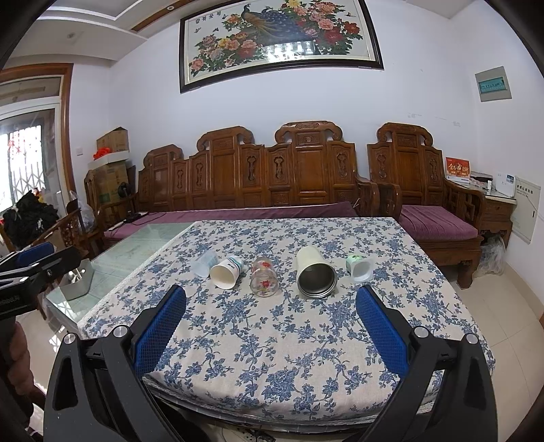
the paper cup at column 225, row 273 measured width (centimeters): 7
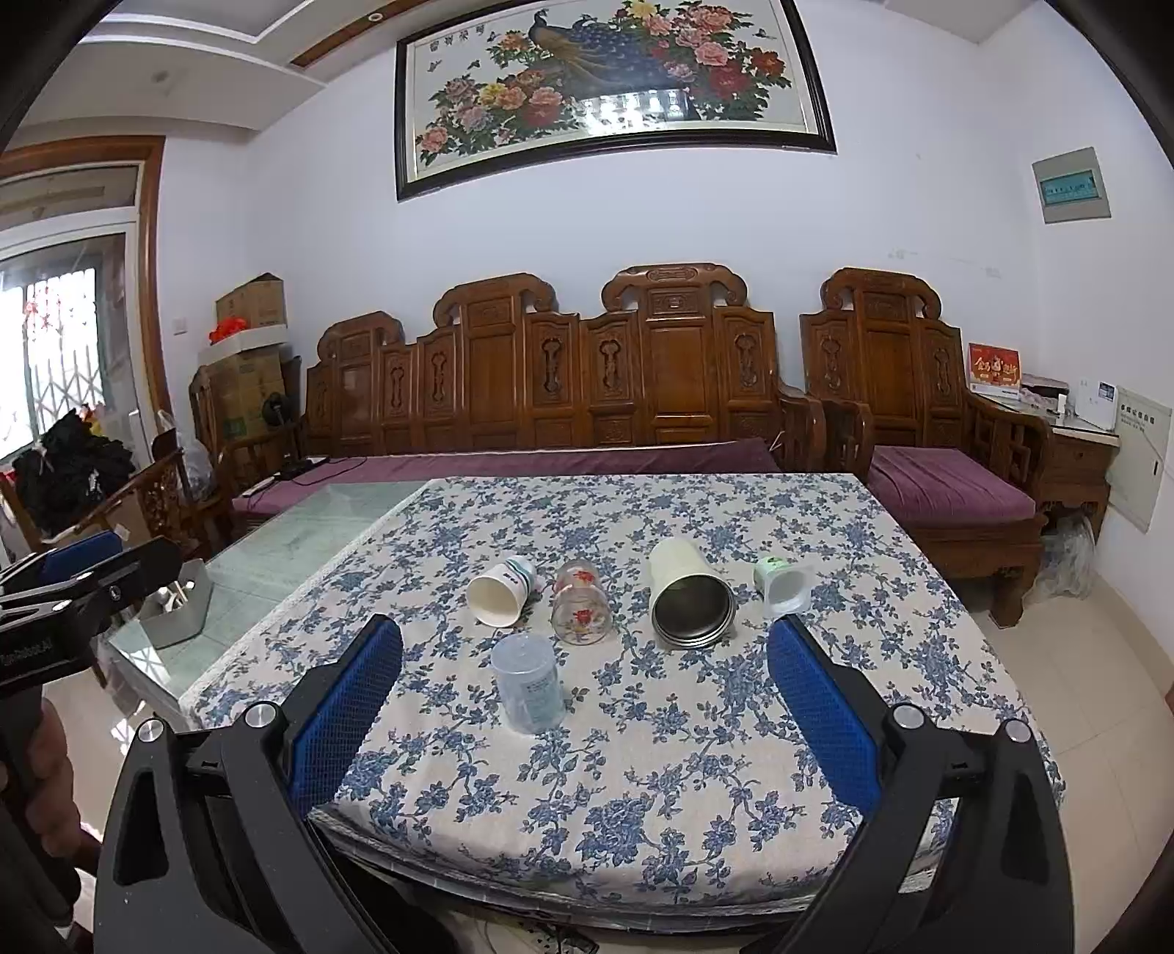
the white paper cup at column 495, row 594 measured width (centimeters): 6
